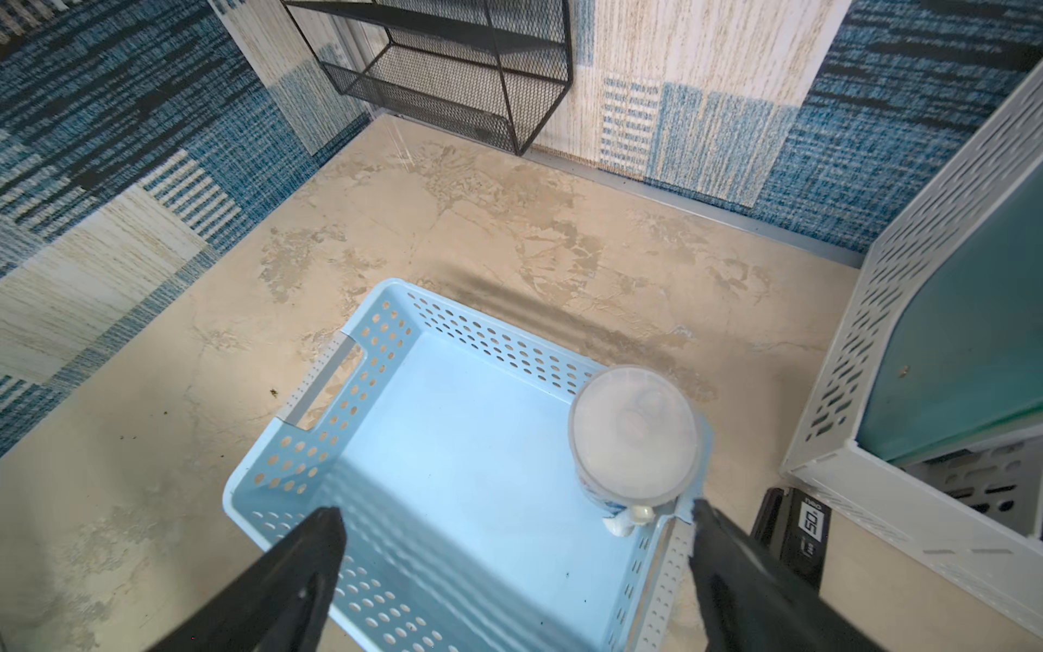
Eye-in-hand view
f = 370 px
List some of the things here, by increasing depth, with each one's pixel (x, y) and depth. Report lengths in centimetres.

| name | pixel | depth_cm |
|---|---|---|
| white lidded container | [637, 442] | 18.3 |
| black box | [798, 538] | 23.9 |
| light blue plastic basket | [435, 425] | 35.7 |

